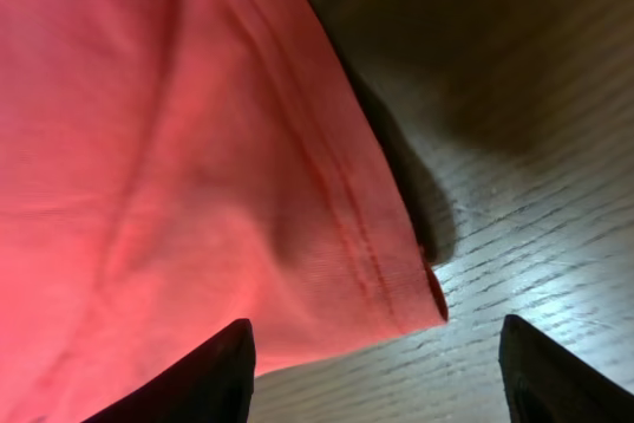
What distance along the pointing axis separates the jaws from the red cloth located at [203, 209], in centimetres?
4.5 centimetres.
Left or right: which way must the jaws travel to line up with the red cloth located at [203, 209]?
Left.
